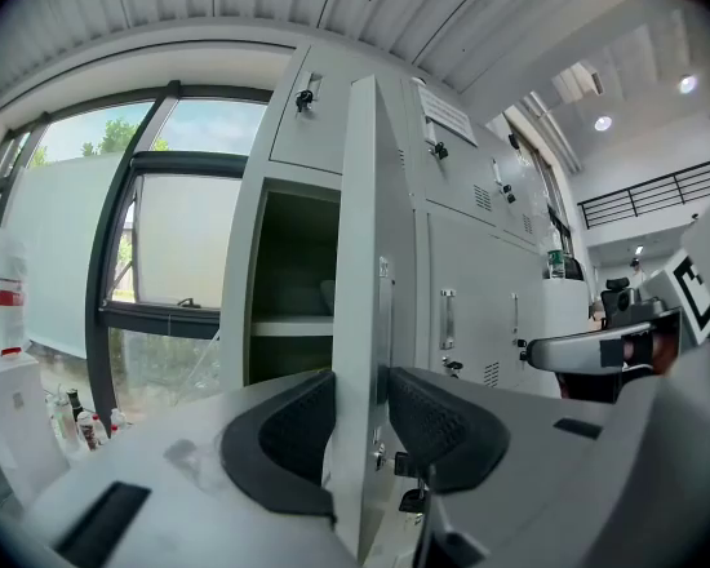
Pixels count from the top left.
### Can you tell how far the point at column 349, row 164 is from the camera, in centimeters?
10.3 cm.

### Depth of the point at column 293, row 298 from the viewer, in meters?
0.581 m.

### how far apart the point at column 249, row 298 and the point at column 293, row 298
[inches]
13.7 in.

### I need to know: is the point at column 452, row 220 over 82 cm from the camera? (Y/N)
N.

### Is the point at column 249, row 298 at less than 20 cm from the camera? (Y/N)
N.

